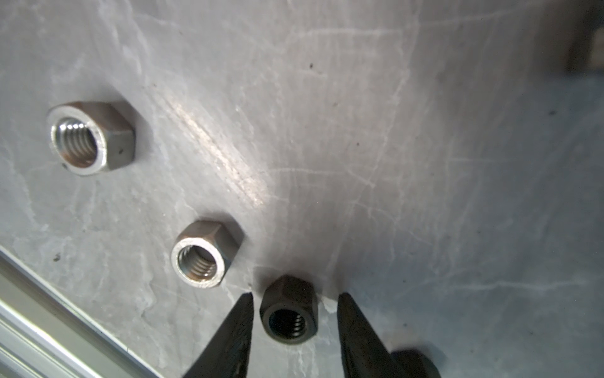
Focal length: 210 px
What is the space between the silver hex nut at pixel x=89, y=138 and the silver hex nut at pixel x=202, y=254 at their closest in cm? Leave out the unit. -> 3.3
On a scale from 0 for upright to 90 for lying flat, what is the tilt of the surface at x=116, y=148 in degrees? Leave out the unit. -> 3
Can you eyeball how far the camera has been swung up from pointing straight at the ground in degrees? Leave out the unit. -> 21
